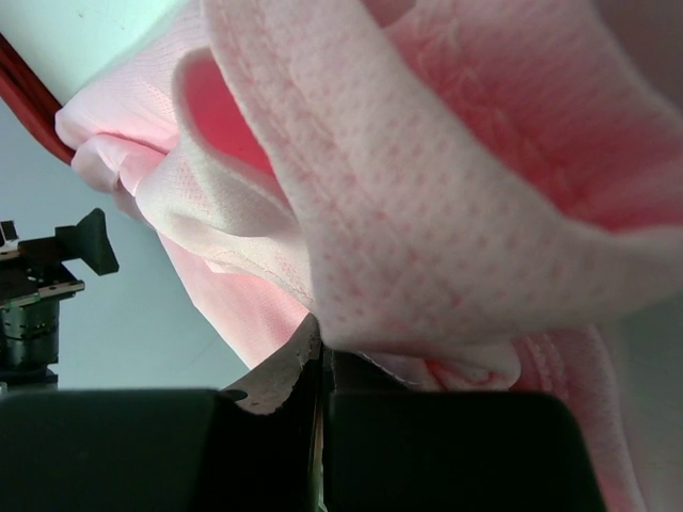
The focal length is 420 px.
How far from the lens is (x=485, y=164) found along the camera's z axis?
77 millimetres

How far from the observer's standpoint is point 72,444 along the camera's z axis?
32 mm

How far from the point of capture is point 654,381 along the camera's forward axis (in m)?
0.099

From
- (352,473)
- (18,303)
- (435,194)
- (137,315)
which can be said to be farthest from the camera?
(137,315)

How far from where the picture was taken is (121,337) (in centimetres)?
81.0

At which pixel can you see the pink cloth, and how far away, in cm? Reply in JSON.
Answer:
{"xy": [427, 191], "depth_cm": 8.0}

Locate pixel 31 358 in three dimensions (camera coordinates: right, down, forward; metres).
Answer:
(-0.345, 0.110, 0.461)

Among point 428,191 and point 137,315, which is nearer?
point 428,191

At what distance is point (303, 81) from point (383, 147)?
24 mm

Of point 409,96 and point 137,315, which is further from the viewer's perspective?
point 137,315

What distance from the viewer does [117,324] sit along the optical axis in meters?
0.802

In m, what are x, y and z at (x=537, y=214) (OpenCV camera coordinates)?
(0.035, -0.008, 0.075)

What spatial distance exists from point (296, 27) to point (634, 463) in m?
0.136

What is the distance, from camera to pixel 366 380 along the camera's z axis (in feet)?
0.267

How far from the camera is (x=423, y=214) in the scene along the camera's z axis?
8.0 cm

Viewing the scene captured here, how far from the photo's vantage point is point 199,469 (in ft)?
0.100

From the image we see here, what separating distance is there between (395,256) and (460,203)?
16 mm

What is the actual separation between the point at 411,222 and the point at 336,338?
0.030 meters
